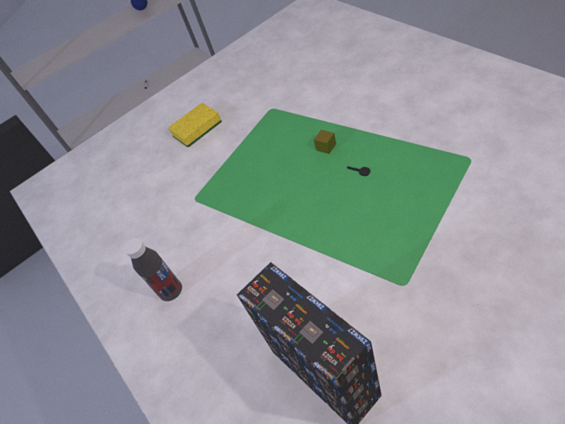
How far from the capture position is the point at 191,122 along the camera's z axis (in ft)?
3.55

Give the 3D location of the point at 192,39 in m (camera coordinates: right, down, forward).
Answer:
(-0.367, -0.703, 1.890)

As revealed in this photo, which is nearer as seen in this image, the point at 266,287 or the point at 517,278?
the point at 266,287

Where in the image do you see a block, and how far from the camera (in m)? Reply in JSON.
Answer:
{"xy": [325, 141], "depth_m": 0.940}

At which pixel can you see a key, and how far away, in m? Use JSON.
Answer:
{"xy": [361, 171], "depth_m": 0.907}

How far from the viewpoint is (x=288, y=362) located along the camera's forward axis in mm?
661

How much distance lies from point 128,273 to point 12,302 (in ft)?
4.77

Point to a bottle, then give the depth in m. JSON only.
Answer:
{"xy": [153, 270], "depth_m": 0.756}

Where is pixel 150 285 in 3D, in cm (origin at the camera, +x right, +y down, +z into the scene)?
(-22.3, 12.5, 78.7)

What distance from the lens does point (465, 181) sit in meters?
0.84

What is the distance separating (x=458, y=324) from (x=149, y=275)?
487 mm

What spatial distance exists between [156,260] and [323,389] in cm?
34.4

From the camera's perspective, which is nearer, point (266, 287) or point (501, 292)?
point (266, 287)

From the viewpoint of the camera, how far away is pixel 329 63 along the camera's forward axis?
115.4cm

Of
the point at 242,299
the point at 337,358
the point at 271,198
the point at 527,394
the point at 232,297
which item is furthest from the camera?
the point at 271,198

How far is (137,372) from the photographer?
2.485 ft

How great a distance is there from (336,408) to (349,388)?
10.2cm

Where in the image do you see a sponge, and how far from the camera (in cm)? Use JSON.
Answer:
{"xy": [195, 124], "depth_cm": 107.4}

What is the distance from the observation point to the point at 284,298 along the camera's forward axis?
557mm

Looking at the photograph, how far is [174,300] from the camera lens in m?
0.83

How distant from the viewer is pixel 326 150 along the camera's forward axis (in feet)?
3.13
